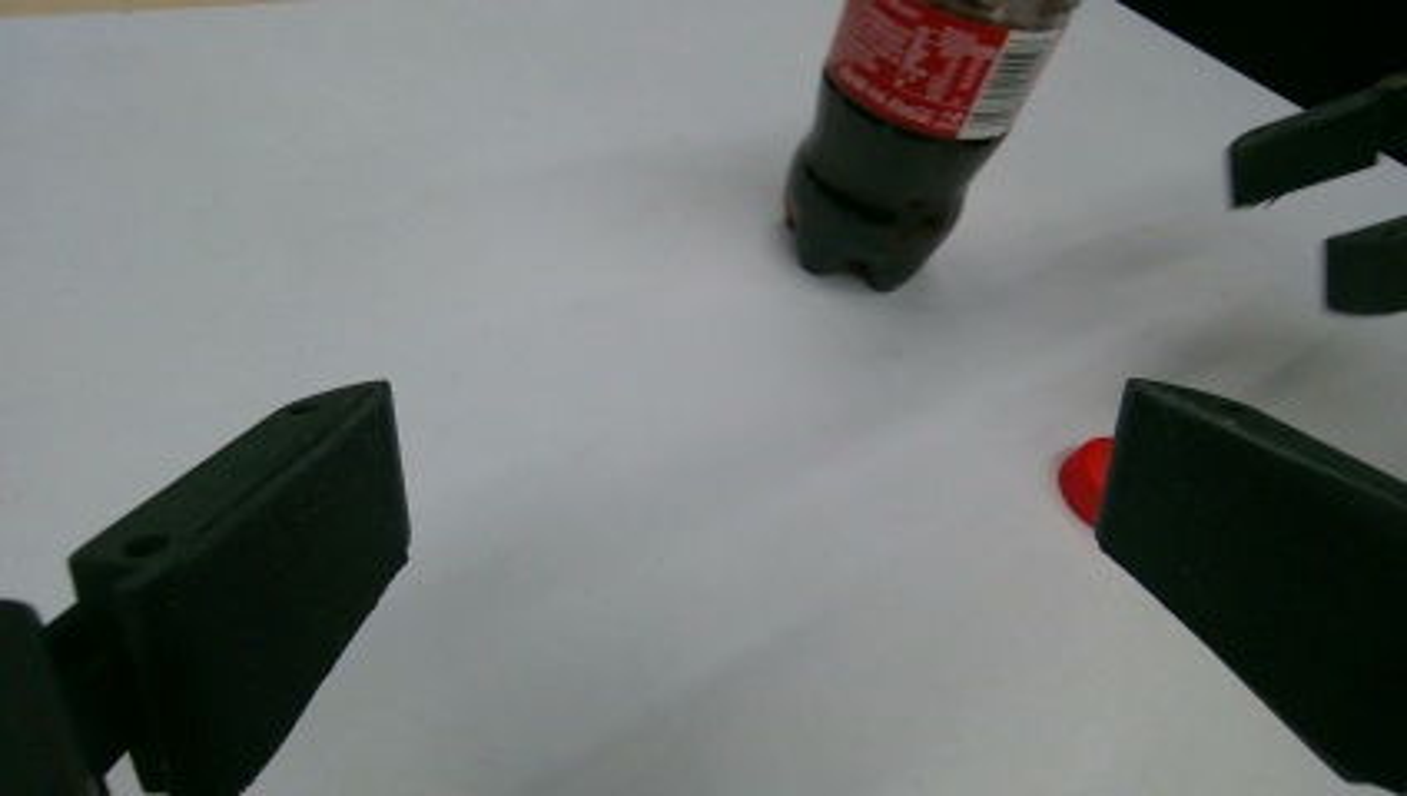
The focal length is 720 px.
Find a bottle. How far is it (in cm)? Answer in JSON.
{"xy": [934, 61], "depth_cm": 20.5}
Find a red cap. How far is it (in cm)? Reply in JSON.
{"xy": [1086, 462], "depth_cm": 21.9}
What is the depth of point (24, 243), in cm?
20.6
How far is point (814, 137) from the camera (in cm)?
24.4
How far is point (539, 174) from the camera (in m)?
0.27
